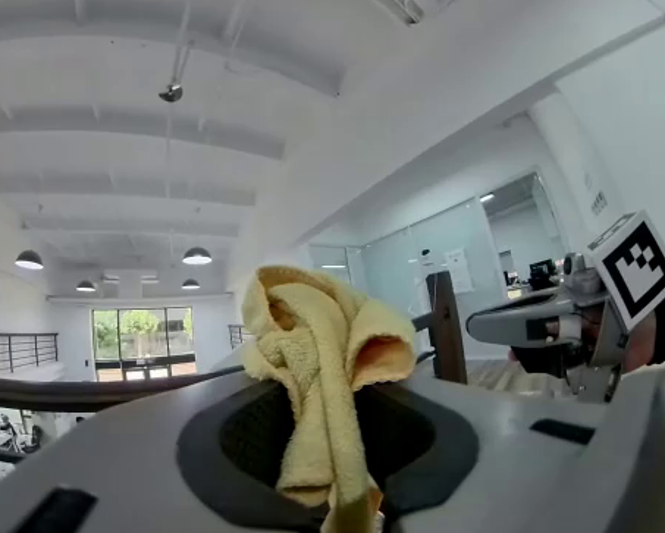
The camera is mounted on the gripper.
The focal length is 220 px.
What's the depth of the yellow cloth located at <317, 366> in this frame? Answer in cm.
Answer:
It's 8.9 centimeters away.
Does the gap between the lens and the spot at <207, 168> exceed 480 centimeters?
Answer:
No
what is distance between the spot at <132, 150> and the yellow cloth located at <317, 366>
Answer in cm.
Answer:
Somewhere around 394.1 centimeters.
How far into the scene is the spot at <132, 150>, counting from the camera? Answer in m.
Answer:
The depth is 2.238 meters.
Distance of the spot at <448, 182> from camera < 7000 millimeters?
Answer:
Yes
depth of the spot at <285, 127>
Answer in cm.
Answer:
It's 278.1 centimeters away.
